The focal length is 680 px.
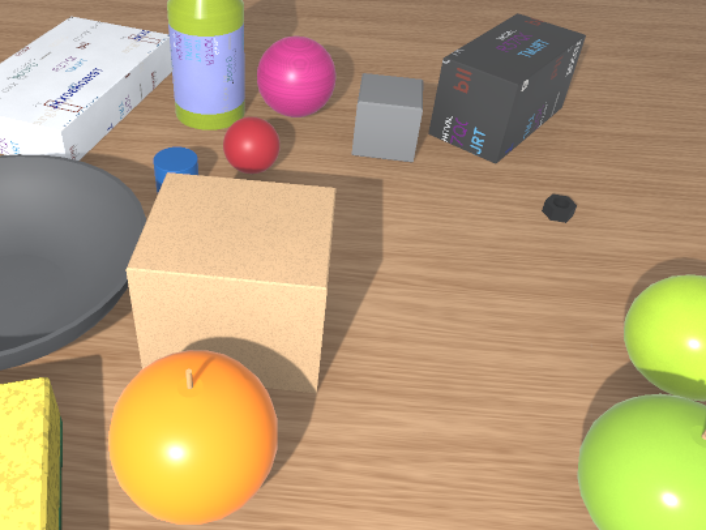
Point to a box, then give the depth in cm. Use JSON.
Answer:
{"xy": [60, 90], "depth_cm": 50.9}

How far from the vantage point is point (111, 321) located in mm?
390

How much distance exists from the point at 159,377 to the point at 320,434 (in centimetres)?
10.1

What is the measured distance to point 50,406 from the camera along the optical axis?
307 millimetres

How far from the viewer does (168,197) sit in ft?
1.158

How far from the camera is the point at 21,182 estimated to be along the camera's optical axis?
0.431 m

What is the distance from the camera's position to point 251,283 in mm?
315

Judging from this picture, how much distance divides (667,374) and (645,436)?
0.085m

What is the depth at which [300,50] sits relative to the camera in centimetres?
53.2

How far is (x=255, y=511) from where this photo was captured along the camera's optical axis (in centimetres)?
31.8

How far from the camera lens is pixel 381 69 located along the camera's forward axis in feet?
2.155

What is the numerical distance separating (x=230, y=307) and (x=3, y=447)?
4.57 inches

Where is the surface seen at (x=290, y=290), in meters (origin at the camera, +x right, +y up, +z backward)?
(-0.030, -0.012, -0.317)

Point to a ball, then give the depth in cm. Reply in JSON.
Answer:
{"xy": [251, 145], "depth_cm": 48.1}

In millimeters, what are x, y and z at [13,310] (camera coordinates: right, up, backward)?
(-199, -27, -384)
